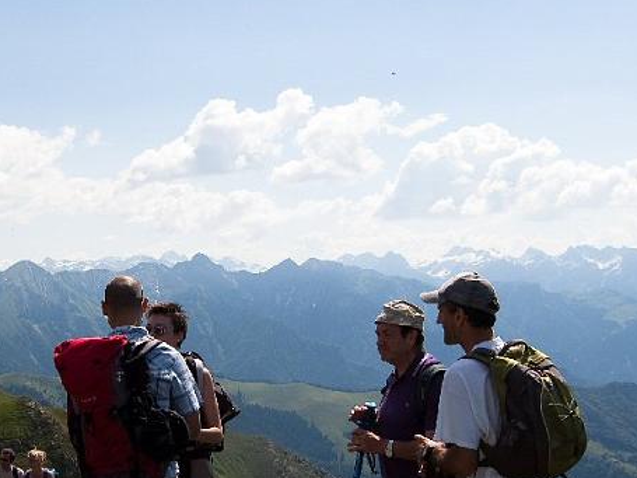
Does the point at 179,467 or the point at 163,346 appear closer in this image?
the point at 163,346

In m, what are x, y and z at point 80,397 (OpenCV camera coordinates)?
(-1.99, 1.34, 6.32)

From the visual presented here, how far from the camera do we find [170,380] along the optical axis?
21.6 ft

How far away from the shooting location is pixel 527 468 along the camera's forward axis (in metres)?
5.99

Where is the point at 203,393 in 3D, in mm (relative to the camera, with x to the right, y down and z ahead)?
(-1164, 1571, 7774)

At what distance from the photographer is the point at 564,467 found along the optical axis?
19.6 ft

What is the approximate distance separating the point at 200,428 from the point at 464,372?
2.63 metres

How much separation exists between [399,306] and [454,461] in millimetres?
2005

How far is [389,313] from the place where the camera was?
772 centimetres

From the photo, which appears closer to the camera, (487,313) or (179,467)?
(487,313)

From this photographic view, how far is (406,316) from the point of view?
25.1 ft

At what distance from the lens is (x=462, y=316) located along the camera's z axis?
6.52 m

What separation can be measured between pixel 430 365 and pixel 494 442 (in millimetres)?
1557

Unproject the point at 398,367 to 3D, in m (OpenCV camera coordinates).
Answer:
(0.75, 1.28, 7.81)

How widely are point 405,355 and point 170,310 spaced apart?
9.03 ft

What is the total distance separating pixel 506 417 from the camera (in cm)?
613

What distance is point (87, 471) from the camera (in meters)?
6.51

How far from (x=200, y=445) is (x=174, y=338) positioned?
5.01 feet

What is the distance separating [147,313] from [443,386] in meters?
3.91

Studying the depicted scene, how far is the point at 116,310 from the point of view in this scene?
6.74 metres
